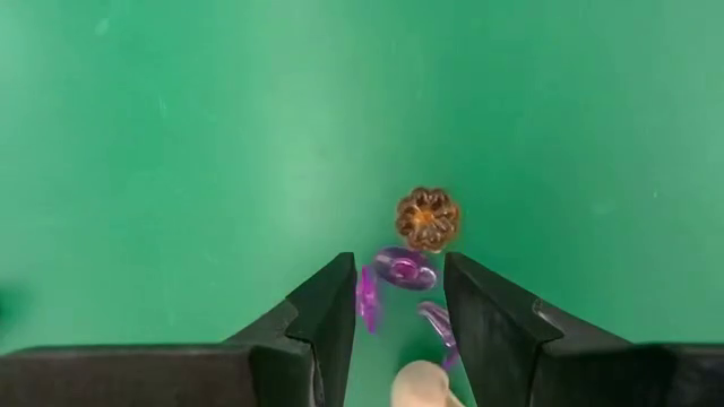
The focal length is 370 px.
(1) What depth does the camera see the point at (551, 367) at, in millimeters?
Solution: approximately 54 mm
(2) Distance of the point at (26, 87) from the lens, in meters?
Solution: approximately 0.135 m
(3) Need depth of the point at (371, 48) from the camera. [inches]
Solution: approximately 4.9 in
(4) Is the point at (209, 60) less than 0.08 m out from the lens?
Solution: nope
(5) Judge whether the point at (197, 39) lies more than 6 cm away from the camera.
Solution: yep
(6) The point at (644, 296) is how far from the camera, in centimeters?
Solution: approximately 11.5 cm
